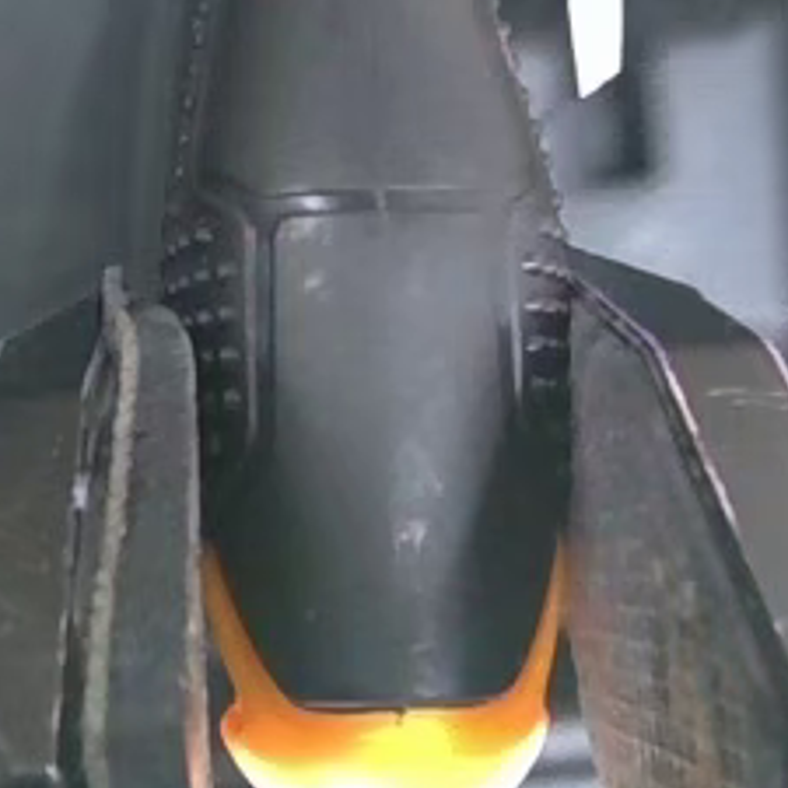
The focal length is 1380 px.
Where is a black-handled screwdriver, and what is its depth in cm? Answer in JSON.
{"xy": [365, 197], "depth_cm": 8.4}
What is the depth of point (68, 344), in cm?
8.0
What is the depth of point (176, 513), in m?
0.07
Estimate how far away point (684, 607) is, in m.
0.07
